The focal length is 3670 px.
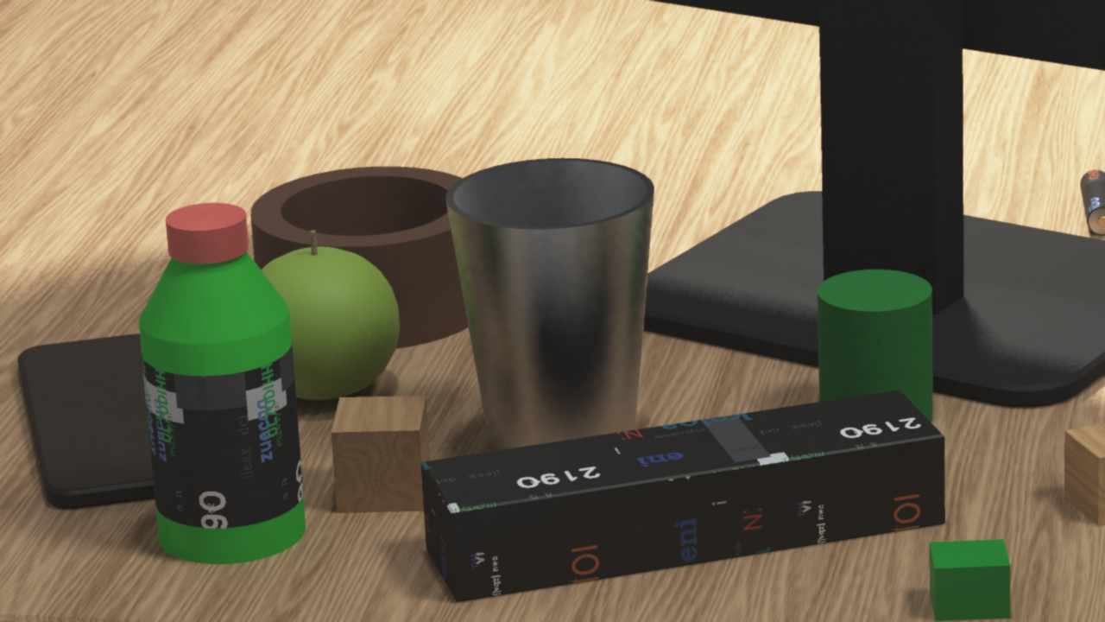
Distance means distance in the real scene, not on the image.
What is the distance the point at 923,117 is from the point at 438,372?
23.0 cm

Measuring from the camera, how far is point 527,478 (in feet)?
4.441

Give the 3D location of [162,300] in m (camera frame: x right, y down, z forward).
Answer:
(-0.145, -0.004, 1.360)

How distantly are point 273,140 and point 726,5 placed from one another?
32.8 cm

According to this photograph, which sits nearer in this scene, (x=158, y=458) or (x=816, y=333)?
(x=158, y=458)

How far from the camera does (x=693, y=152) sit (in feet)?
5.891

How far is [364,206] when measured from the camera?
164.5cm

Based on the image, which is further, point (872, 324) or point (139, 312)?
point (139, 312)

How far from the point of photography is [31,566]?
4.558 feet

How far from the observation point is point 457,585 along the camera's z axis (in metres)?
1.341

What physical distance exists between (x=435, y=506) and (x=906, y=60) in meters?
0.308

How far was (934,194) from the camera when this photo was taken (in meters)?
1.538

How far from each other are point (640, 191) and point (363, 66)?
1.747 feet

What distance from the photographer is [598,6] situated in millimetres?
2030

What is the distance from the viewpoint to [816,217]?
1675mm

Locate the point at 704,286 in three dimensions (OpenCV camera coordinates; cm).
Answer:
(6.7, -1.1, 160.1)

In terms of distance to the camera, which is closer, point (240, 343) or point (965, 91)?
point (240, 343)
